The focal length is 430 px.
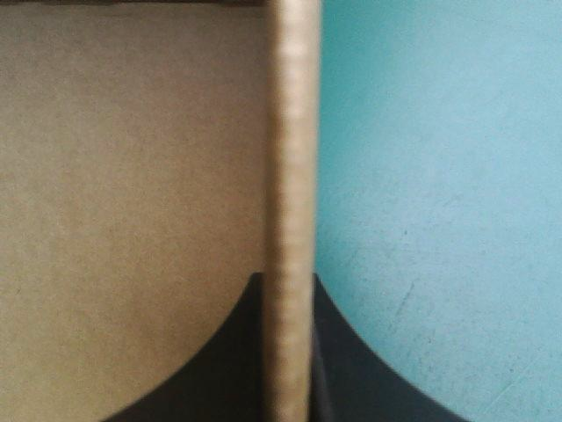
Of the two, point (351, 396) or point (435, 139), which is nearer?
point (351, 396)

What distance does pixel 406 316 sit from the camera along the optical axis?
0.318 m

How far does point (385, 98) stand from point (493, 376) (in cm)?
22.5

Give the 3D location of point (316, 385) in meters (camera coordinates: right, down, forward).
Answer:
(0.006, 0.032, 0.073)

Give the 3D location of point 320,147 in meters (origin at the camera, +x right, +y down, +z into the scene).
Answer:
(0.034, -0.037, 0.367)

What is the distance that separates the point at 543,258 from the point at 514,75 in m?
0.150

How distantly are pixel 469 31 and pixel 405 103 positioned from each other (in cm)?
8.8

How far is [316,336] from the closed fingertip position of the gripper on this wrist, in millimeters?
38

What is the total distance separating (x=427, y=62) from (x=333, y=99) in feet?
0.285

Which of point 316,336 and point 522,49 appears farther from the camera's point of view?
point 522,49

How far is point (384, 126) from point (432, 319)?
0.157 metres

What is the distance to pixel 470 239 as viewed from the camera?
325 mm

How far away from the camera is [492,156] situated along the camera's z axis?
13.38 inches

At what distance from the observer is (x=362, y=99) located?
0.374 meters

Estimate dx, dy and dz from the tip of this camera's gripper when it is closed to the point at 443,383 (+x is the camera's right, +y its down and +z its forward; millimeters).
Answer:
(111, 101, 179)

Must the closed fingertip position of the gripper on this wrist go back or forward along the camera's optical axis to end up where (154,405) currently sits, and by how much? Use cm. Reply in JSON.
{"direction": "back", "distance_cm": 6.0}

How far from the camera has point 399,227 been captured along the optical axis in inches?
13.27

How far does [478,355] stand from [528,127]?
0.177 meters

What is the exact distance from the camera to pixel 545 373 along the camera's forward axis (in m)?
0.292

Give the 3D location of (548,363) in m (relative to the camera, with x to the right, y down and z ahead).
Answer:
(0.180, 0.116, 0.294)

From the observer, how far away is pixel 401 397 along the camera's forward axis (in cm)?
6.6

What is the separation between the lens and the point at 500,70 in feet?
1.190

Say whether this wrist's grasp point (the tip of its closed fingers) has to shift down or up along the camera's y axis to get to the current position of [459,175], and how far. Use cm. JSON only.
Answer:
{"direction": "up", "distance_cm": 4.4}

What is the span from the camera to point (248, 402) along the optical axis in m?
0.064
